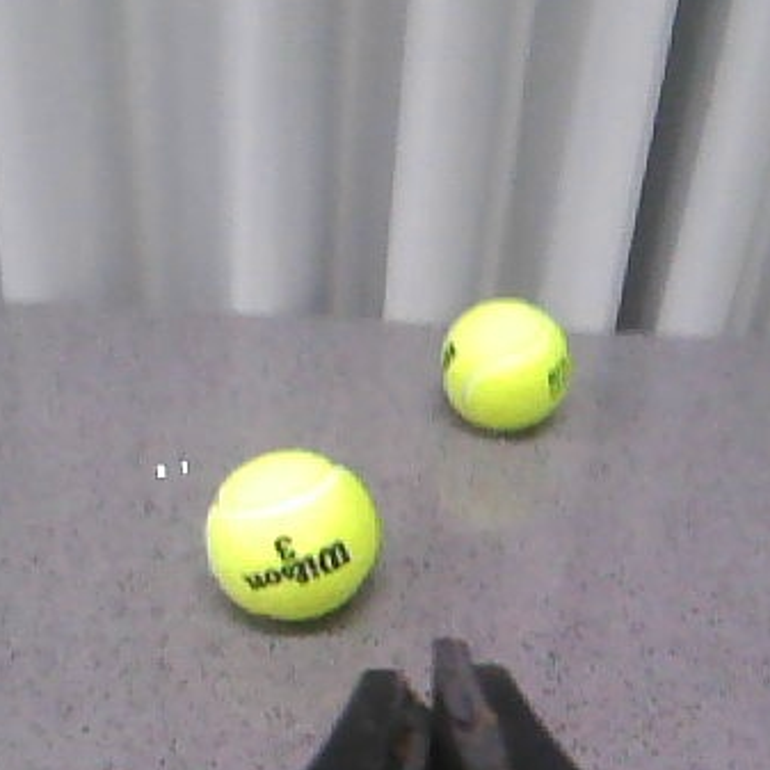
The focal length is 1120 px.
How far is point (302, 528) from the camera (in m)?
0.42
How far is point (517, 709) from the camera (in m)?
0.11
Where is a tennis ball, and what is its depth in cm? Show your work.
Pixel: (295, 535)
Edge pixels: (206, 535), (380, 535)
Span in pixels = 380 - 206 = 174 px
Real span ~ 6.7 cm
Distance = focal length * real span / span in pixels = 1120 * 6.7 / 174 = 43.1 cm
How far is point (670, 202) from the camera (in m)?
0.67
